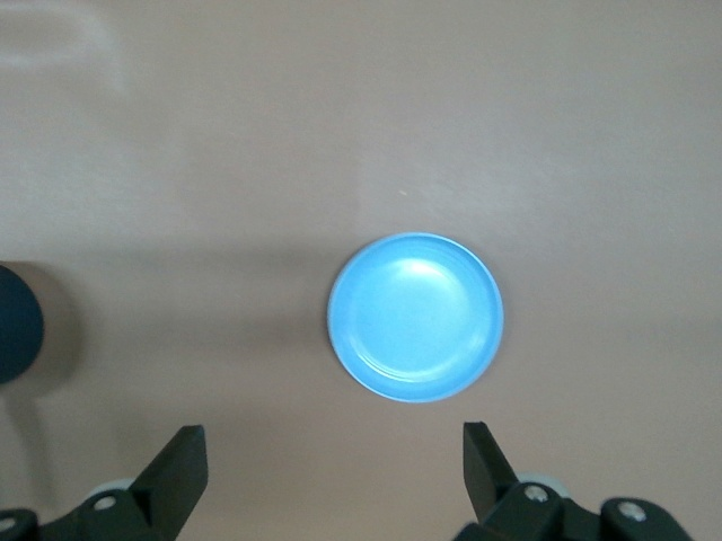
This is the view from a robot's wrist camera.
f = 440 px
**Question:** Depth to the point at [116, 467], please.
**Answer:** Around 55.4 centimeters.

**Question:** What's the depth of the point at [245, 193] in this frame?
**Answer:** Around 50.9 centimeters.

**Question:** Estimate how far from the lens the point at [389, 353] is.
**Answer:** Around 51.6 centimeters.

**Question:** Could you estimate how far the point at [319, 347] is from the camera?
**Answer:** Around 52.5 centimeters.

